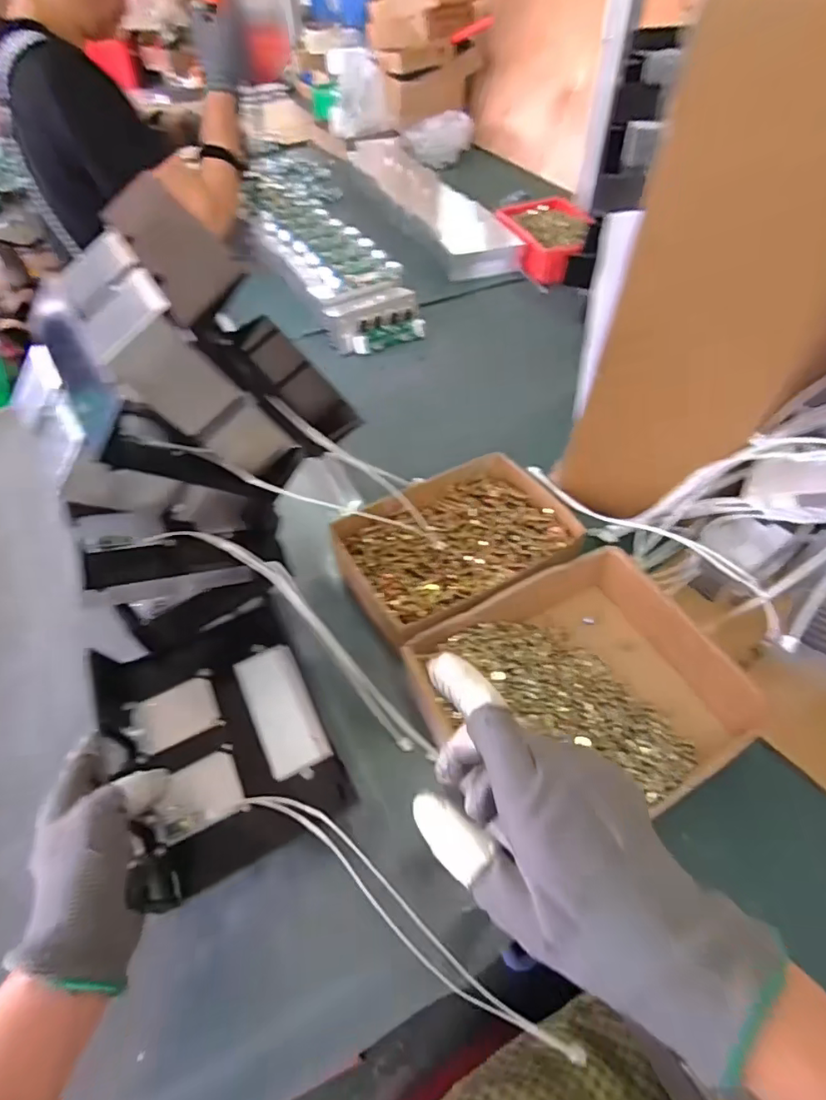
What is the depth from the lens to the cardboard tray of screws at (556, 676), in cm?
42.1
